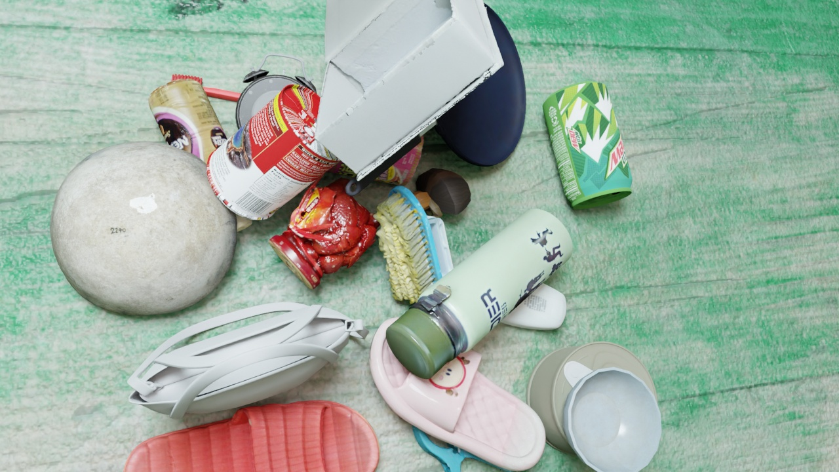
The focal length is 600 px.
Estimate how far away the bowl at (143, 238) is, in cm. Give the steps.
Opposite edges: (50, 228), (236, 228)
Actual size ≈ 17.8 cm
Size in the image = 236 - 50 = 186 px
Depth = focal length · actual size / size in the image = 600 · 17.8 / 186 = 57.4 cm
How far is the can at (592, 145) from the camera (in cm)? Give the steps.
Opposite edges: (571, 85), (603, 204)
Actual size ≈ 15.5 cm
Size in the image = √((603 - 571)² + (204 - 85)²) = 123 px
Depth = focal length · actual size / size in the image = 600 · 15.5 / 123 = 75.6 cm
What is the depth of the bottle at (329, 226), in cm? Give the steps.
Opposite edges: (272, 248), (347, 179)
Actual size ≈ 10.8 cm
Size in the image = √((347 - 272)² + (248 - 179)²) = 102 px
Depth = focal length · actual size / size in the image = 600 · 10.8 / 102 = 63.5 cm
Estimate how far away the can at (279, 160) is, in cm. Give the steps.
Opposite edges: (215, 193), (319, 97)
Actual size ≈ 14.1 cm
Size in the image = √((319 - 215)² + (193 - 97)²) = 142 px
Depth = focal length · actual size / size in the image = 600 · 14.1 / 142 = 59.6 cm
